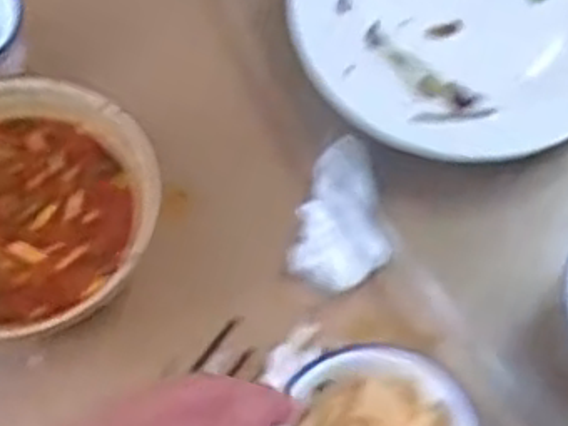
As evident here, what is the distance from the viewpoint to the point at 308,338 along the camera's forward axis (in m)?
0.595

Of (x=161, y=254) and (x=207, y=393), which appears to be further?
(x=161, y=254)

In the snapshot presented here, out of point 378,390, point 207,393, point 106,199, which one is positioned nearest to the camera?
point 207,393

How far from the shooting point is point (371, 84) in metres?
0.612

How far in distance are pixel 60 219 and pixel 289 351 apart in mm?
153

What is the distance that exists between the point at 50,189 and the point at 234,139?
0.120 metres

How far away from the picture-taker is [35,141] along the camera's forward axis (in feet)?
2.033

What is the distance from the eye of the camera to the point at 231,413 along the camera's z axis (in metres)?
0.389

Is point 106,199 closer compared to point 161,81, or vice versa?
point 106,199

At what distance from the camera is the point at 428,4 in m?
0.639

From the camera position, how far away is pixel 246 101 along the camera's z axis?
0.666 m

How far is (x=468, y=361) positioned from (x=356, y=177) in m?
0.133

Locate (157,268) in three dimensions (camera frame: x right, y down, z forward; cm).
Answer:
(-7.7, 3.4, 63.1)

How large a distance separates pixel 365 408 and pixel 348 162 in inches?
6.29

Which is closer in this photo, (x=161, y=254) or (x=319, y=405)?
(x=319, y=405)

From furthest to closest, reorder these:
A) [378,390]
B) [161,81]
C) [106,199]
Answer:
[161,81] > [106,199] > [378,390]

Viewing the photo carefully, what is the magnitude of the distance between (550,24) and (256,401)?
34.8 centimetres

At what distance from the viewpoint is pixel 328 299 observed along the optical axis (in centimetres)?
61.3

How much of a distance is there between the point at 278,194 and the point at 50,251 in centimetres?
14.2

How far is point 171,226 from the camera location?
0.641 m

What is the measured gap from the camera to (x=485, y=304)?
60.8 centimetres

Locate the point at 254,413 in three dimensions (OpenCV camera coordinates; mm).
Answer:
(-11, 78, 396)

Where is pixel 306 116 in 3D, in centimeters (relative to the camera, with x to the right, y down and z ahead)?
(1.5, -6.4, 66.1)
